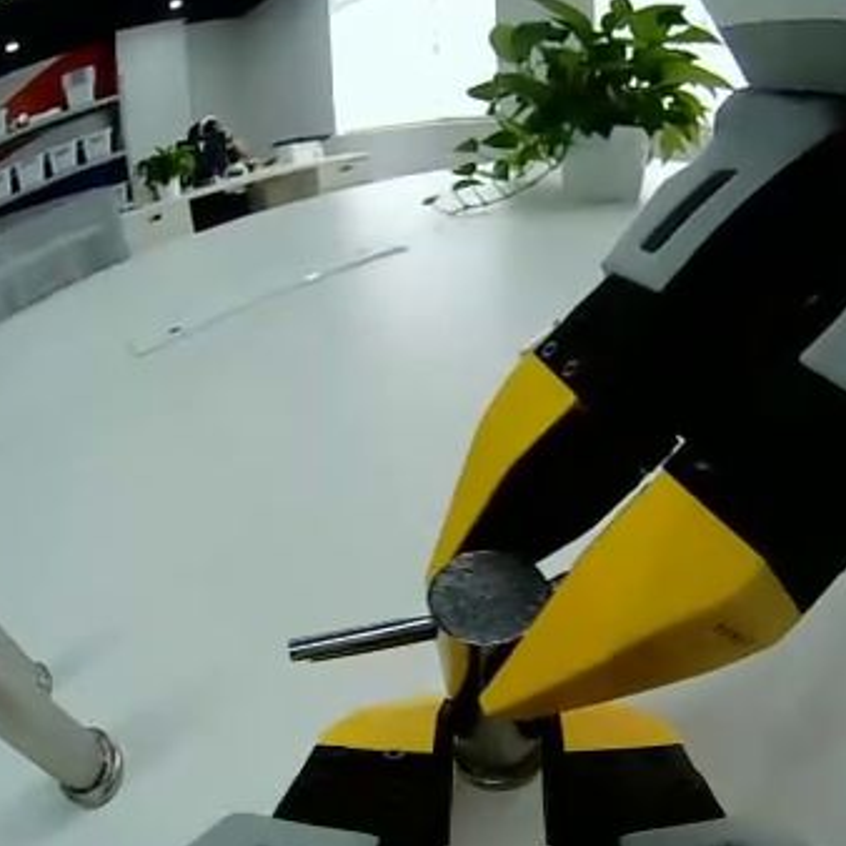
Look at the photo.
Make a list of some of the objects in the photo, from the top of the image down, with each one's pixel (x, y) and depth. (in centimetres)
white storage bin: [96, 146]; 288.1 cm
green potted plant: [171, 168]; 222.7 cm
white desk: [274, 183]; 284.0 cm

